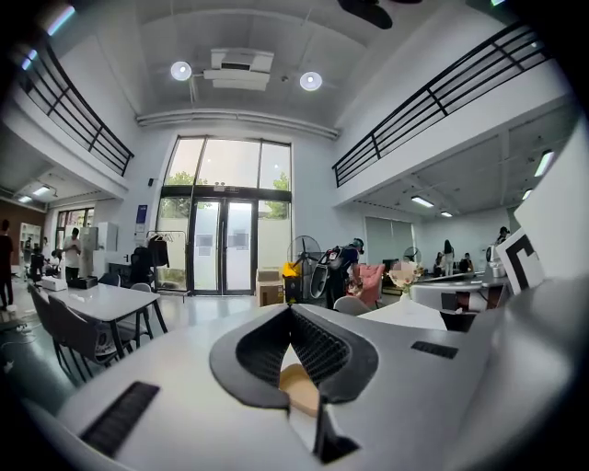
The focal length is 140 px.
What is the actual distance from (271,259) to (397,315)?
3057 mm

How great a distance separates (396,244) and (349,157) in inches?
141.20

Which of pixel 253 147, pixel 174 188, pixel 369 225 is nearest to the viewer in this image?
pixel 174 188

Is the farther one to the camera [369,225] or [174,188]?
[369,225]

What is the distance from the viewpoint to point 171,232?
2.57 meters

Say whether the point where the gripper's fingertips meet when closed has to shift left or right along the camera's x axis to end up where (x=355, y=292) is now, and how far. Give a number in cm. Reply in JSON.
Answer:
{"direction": "right", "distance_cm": 98.5}

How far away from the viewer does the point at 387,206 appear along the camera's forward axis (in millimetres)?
4265

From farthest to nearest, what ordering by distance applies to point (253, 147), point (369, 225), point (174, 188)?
point (369, 225) > point (253, 147) > point (174, 188)

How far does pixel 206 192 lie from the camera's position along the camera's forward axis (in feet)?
10.08

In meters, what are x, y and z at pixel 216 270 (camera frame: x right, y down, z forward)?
(-1.793, 0.849, 3.037)

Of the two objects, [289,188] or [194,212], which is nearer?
[194,212]

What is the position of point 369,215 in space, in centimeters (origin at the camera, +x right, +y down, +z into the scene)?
(253.9, -65.0, 416.1)

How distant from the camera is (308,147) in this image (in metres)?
3.81

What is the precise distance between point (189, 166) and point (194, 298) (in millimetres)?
3360

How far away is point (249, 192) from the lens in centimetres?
341.0

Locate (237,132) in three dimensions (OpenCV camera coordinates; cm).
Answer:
(-153.4, -296.5, 327.3)

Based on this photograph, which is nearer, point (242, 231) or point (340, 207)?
point (242, 231)

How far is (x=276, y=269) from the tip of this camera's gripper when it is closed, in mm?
3345

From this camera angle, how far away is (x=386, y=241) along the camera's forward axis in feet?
14.21

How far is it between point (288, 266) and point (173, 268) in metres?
2.81

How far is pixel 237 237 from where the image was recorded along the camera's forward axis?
328.4 centimetres

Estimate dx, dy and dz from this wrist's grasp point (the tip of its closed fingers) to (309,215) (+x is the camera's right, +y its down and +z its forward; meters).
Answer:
(0.459, -0.571, 3.452)

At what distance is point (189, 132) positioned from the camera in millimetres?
2912

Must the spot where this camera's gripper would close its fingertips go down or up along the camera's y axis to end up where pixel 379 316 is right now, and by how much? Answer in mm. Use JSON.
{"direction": "down", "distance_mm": 409}

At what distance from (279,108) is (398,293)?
21.461 ft

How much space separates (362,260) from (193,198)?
4952mm

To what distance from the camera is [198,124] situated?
2.86 m
